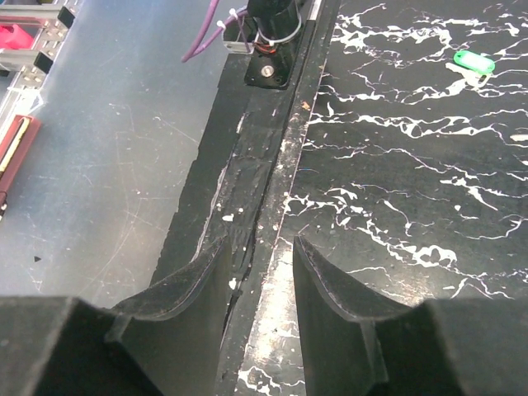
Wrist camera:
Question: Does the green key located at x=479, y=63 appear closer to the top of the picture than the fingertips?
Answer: yes

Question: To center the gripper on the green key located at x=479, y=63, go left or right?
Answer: right

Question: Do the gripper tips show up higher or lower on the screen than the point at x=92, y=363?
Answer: higher

